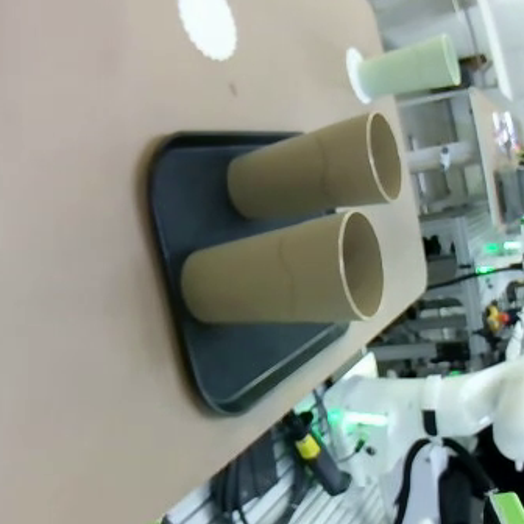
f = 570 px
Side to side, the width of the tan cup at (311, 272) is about 0.071 meters.
